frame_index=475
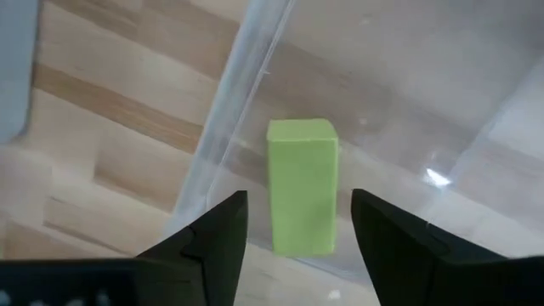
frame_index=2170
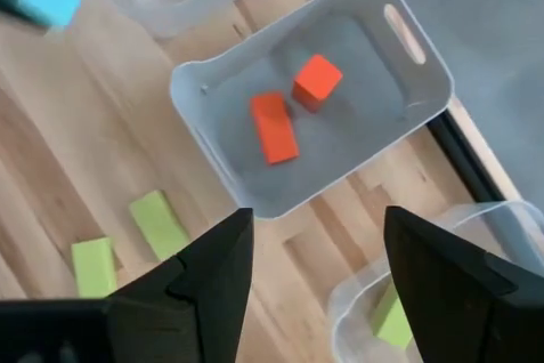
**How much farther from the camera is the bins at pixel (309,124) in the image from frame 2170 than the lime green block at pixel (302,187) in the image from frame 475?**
24.5cm

